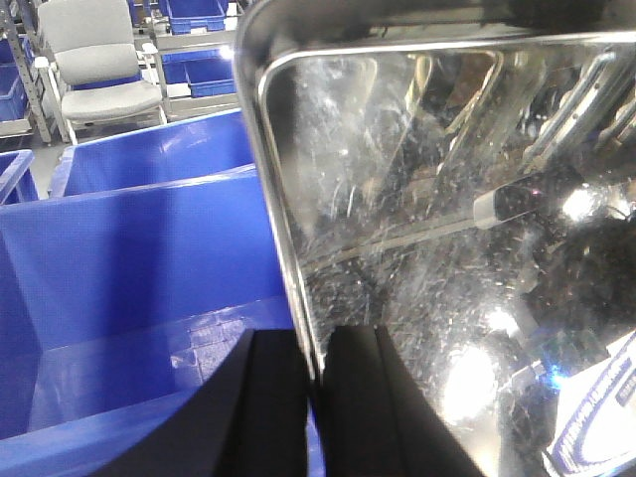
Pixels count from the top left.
| more distant of the deep blue plastic bin at pixel 149,269 / the spot at 504,67 | deep blue plastic bin at pixel 149,269 |
| the spot at 202,173 depth estimate (m) | 0.86 |
| the spot at 576,126 depth (from camera) (m) | 0.21 |
